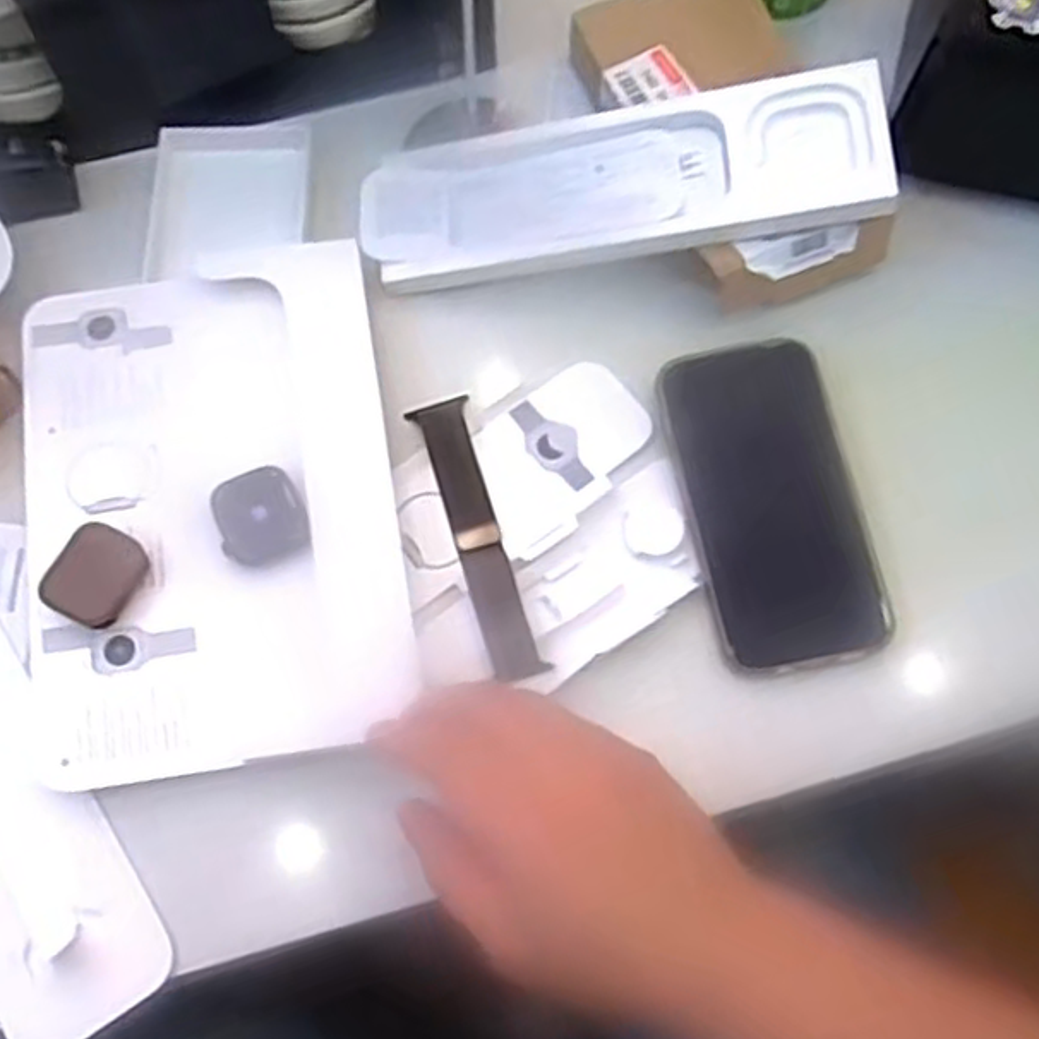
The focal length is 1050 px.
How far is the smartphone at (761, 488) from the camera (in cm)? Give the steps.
Opposite edges: (724, 348), (811, 668)
True size parallel to the image plane ≈ 14.7 cm
Size in pixels = √((811 − 724)² + (668 − 348)²) = 332 px
Depth = focal length × true size / size in pixels = 1050 × 14.7 / 332 = 46.5 cm
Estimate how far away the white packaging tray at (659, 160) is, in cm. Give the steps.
Opposite edges: (359, 240), (890, 136)
True size parallel to the image plane ≈ 25.2 cm
Size in pixels = √((890 − 359)² + (240 − 136)²) = 541 px
Depth = focal length × true size / size in pixels = 1050 × 25.2 / 541 = 48.9 cm
